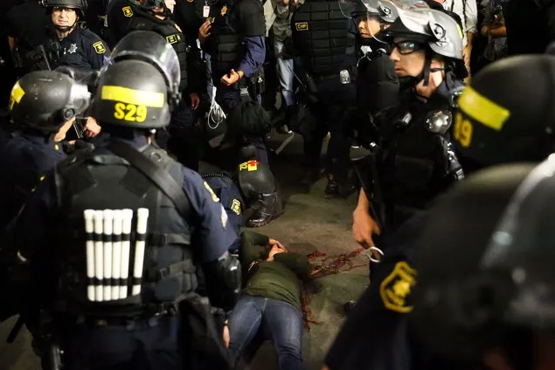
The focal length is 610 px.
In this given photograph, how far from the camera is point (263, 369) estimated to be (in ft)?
11.5

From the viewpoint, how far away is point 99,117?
232 centimetres

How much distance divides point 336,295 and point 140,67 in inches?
93.9

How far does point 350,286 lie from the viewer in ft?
14.1

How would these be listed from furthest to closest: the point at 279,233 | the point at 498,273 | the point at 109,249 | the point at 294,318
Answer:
the point at 279,233
the point at 294,318
the point at 109,249
the point at 498,273

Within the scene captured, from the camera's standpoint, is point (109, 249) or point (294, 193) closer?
point (109, 249)

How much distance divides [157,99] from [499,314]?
1722 millimetres

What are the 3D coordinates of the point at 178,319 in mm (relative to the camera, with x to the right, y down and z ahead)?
(-379, 518, 2352)

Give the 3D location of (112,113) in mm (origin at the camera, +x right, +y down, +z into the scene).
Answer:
(-616, -269, 2286)

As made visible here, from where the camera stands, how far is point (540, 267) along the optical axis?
914mm

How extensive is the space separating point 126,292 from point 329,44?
13.2ft

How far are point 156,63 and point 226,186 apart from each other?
6.06ft

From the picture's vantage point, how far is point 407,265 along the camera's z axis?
1.50 metres

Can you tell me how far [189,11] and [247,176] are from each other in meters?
2.06

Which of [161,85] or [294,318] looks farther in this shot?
[294,318]

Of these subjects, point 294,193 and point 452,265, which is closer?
point 452,265

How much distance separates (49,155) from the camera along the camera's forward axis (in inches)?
118

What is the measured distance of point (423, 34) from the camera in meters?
2.87

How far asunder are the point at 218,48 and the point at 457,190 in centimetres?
499

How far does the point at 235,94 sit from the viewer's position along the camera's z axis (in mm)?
5868

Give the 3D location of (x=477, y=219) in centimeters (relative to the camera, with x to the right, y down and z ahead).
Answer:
(32, 6, 98)

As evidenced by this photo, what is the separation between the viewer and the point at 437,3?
3.24 metres

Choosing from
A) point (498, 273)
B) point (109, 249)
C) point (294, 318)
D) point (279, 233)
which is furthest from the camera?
point (279, 233)
